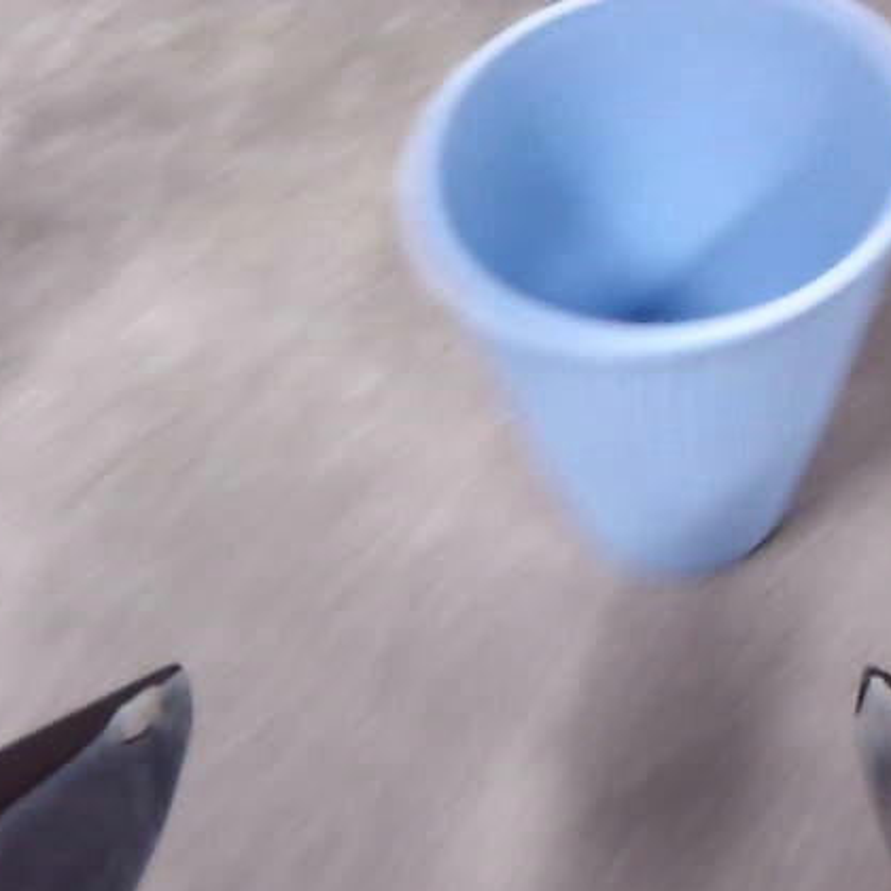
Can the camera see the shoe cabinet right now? nope
